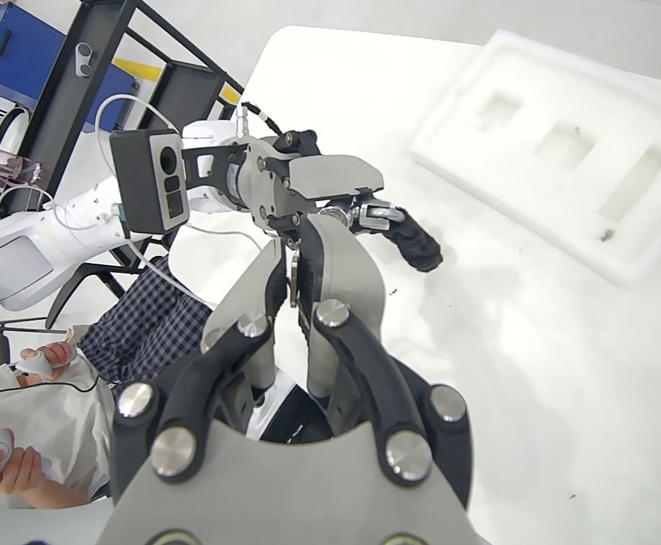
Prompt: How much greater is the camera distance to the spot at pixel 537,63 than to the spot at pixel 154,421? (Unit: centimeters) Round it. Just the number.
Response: 32

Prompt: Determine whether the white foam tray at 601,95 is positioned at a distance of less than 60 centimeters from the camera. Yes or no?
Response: yes

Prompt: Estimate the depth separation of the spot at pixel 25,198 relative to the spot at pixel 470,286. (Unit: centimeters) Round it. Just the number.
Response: 35

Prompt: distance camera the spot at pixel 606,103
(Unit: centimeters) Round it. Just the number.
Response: 36

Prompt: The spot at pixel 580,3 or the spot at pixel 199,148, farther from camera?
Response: spot at pixel 580,3

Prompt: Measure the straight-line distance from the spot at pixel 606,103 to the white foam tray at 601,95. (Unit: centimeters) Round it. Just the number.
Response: 1

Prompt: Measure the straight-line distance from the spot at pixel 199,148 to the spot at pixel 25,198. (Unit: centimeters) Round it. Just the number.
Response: 96

